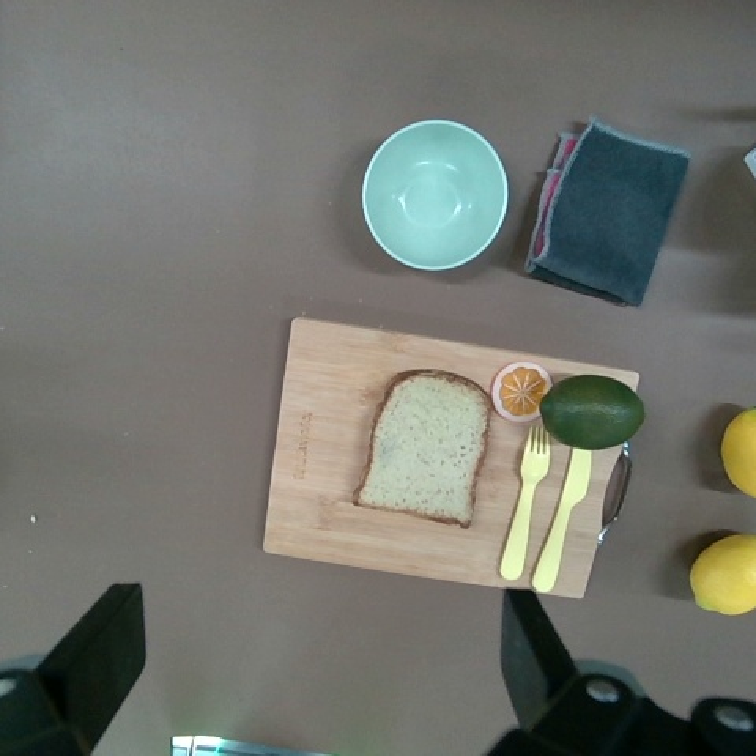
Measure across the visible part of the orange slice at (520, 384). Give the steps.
Actual span ≈ 5.7 cm
Edges: (508, 420), (529, 362)
Span in the image = √((529 − 508)² + (420 − 362)²) = 62 px
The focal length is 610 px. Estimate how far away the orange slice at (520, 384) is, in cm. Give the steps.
Depth = focal length × actual span / span in the image = 610 × 5.7 / 62 = 56.1 cm
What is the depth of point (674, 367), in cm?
57.6
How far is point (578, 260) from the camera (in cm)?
52.7
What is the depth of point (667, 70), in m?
0.527
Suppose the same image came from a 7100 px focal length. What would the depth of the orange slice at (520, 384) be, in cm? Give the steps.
Depth = focal length × actual span / span in the image = 7100 × 5.7 / 62 = 652.7 cm
